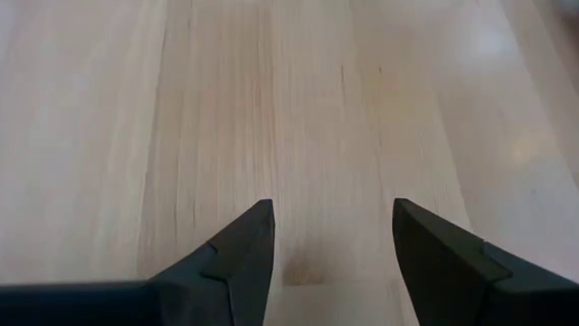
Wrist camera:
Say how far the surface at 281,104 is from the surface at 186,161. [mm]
48 millimeters
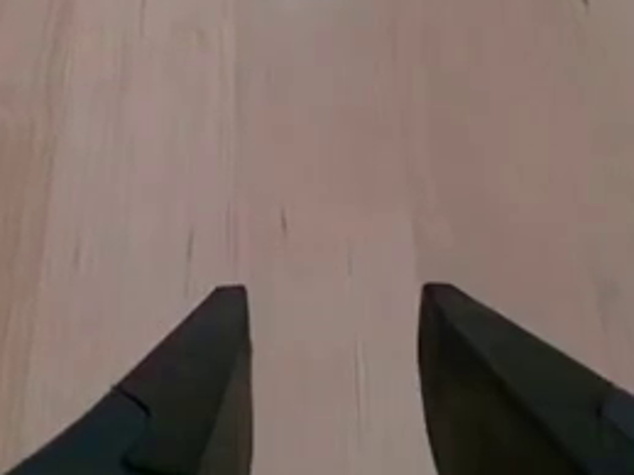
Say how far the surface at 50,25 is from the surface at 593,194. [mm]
161 millimeters
